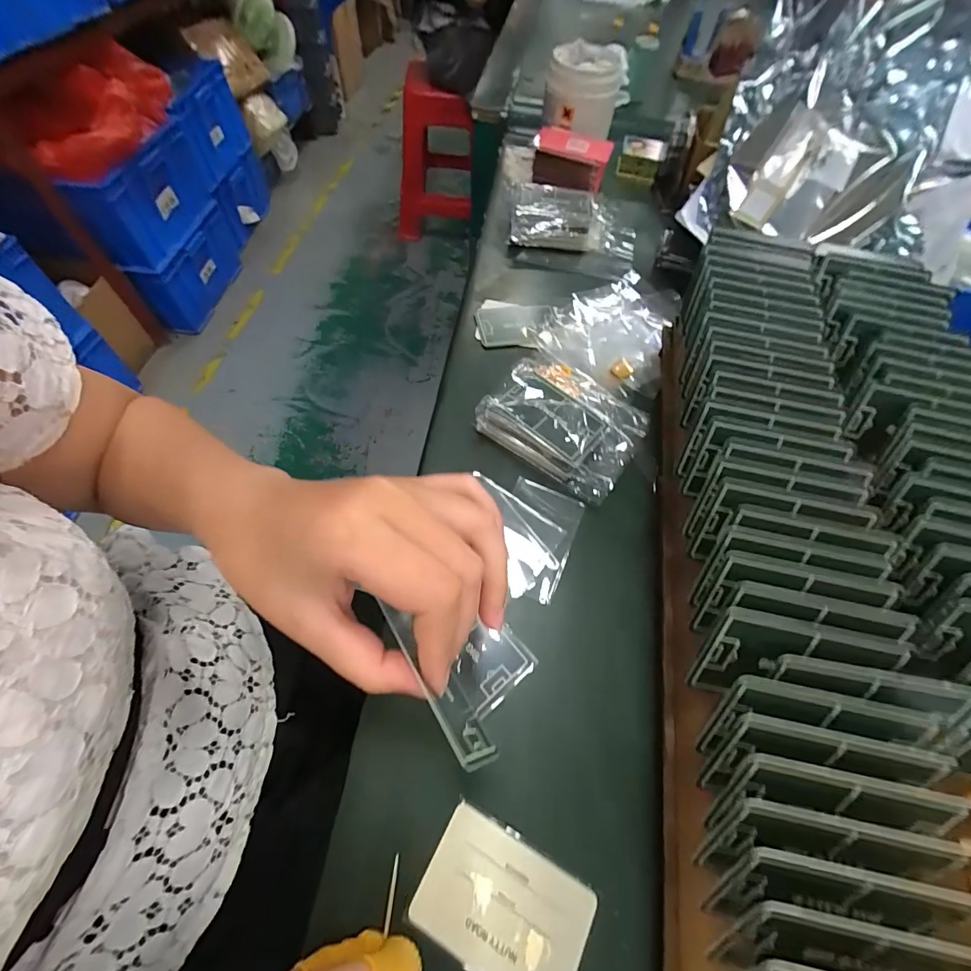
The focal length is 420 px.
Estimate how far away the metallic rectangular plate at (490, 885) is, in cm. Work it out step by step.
Edge pixels: (426, 867), (582, 958)
Actual size ≈ 9.3 cm
Size in pixels = √((582 − 426)² + (958 − 867)²) = 181 px
Depth = focal length × actual size ÷ size in pixels = 420 × 9.3 ÷ 181 = 21.6 cm
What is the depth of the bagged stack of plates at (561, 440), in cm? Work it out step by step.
Edge pixels: (483, 398), (616, 484)
Actual size ≈ 13.2 cm
Size in pixels = √((616 − 483)² + (484 − 398)²) = 158 px
Depth = focal length × actual size ÷ size in pixels = 420 × 13.2 ÷ 158 = 35.1 cm
